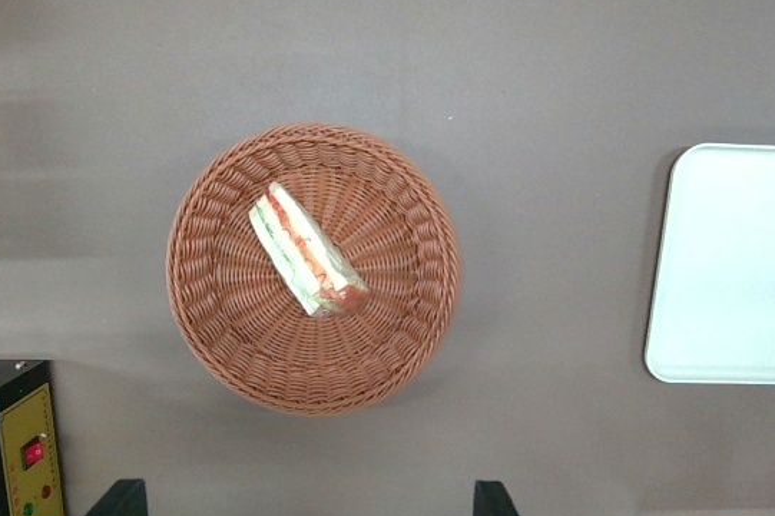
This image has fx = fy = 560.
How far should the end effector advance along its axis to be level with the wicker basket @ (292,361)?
44.0 cm

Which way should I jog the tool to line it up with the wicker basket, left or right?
left

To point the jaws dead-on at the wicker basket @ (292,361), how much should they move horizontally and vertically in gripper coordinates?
left 5.5 cm and down 7.7 cm

